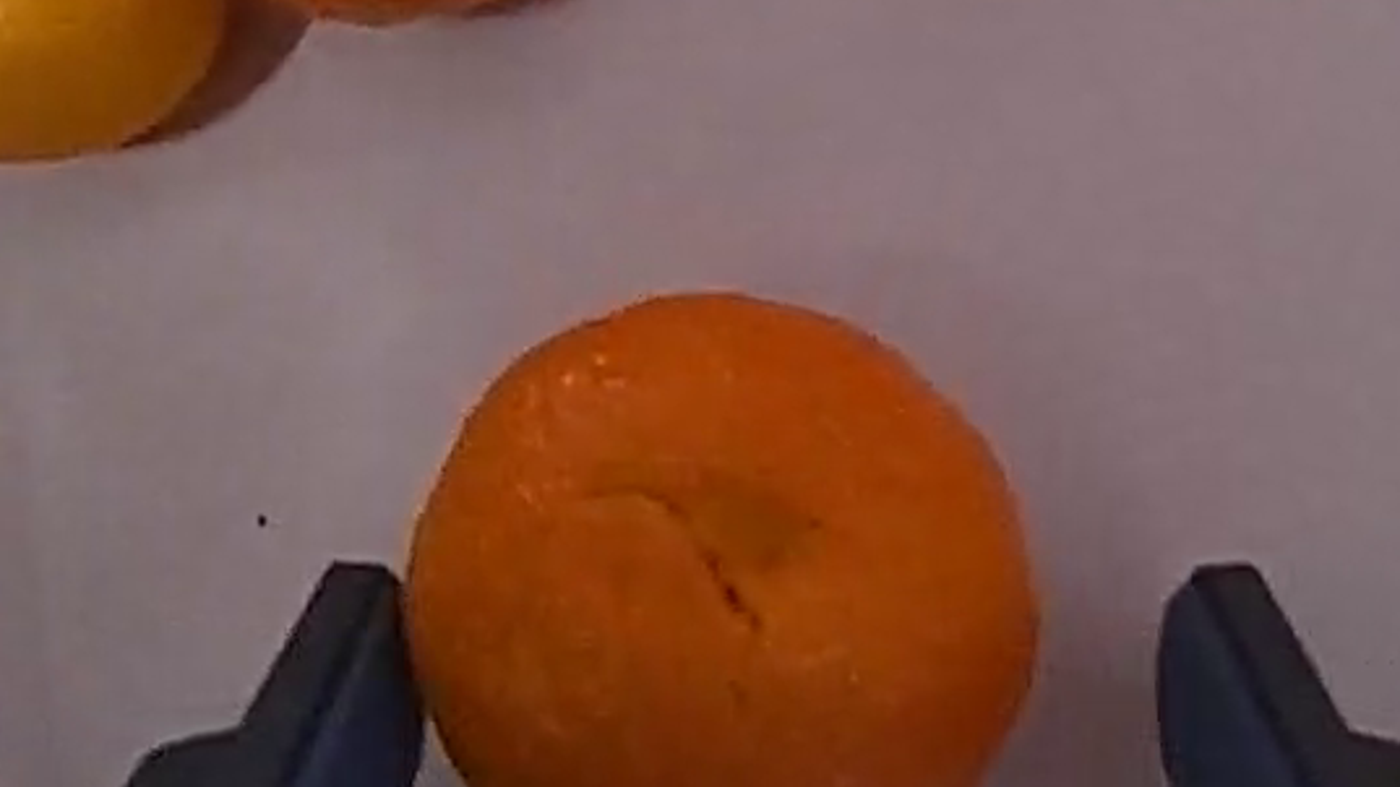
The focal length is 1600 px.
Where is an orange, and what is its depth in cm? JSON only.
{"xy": [720, 569], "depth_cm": 9.5}
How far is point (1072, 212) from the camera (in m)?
0.138
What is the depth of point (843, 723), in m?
0.094
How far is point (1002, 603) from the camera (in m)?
0.101
